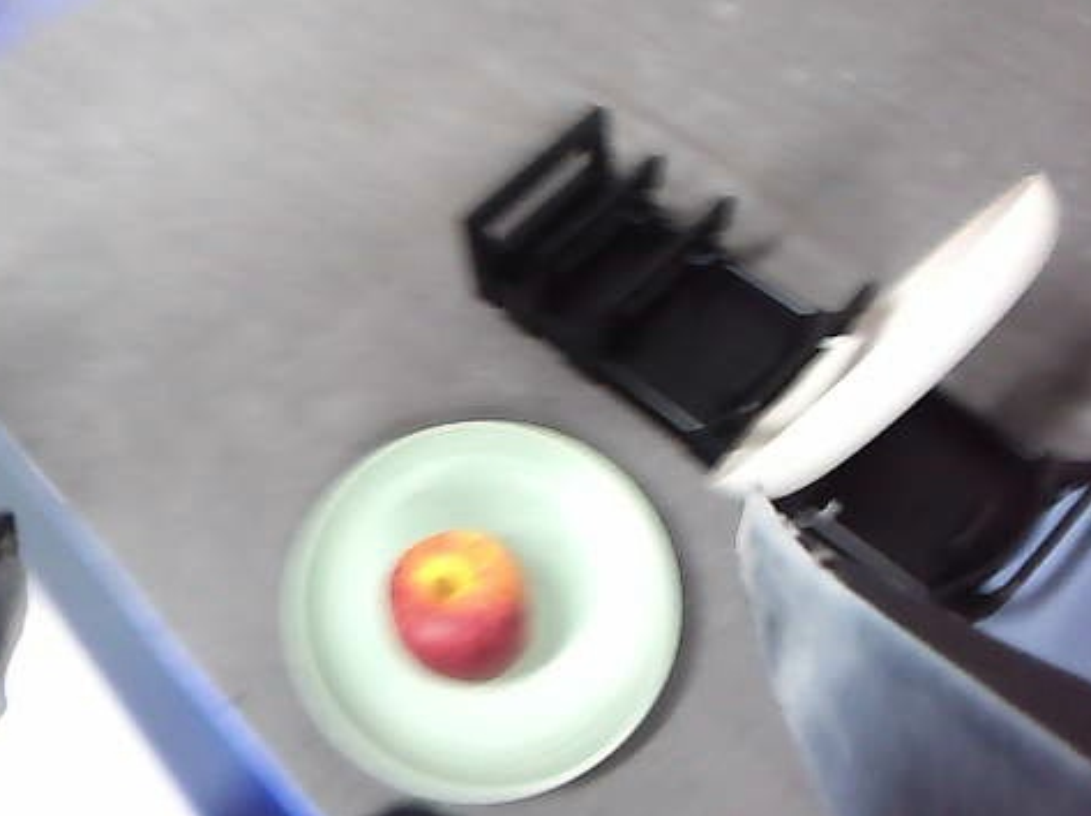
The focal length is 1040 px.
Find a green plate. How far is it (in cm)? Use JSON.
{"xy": [501, 738], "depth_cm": 51.6}
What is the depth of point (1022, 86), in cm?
68.9
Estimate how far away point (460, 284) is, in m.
0.68
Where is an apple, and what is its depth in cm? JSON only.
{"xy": [455, 586], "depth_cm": 50.9}
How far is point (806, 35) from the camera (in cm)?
74.6
